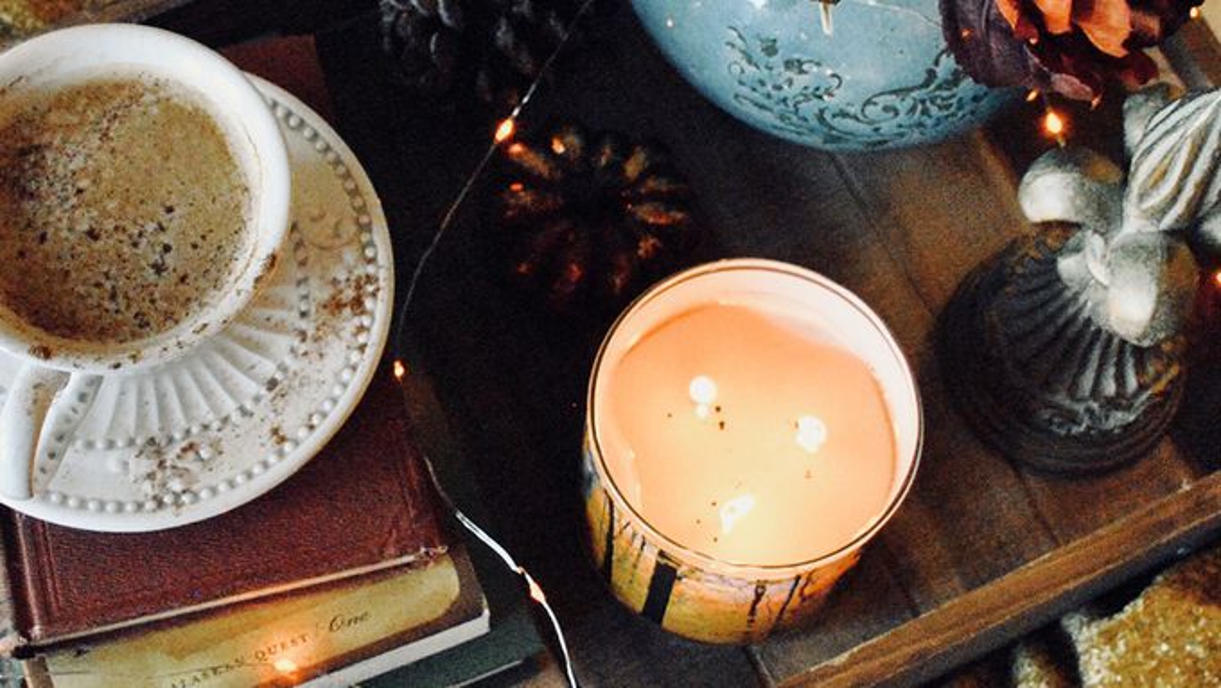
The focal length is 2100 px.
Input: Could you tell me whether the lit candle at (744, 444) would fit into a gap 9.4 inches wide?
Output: yes
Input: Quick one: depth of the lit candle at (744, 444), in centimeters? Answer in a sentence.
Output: The lit candle at (744, 444) appears at a camera distance of 64.8 centimeters.
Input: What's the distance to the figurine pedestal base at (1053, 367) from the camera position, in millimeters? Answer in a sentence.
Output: The range from the camera to the figurine pedestal base at (1053, 367) is 642 millimeters.
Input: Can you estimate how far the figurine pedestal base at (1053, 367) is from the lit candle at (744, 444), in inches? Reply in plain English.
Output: Straight-line distance, the lit candle at (744, 444) to the figurine pedestal base at (1053, 367): 3.8 inches.
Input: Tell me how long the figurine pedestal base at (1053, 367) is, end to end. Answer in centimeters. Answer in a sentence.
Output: The true length of the figurine pedestal base at (1053, 367), not its pixel size, is 7.7 centimeters.
